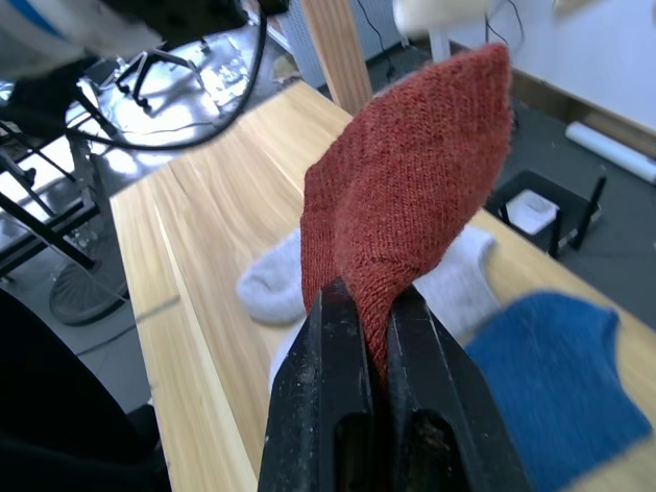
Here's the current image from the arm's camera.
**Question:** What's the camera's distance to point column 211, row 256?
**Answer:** 0.388 m.

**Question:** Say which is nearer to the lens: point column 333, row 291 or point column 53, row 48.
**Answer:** Point column 333, row 291.

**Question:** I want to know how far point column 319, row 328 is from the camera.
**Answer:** 0.068 m.

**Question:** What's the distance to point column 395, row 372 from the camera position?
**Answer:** 0.065 m.

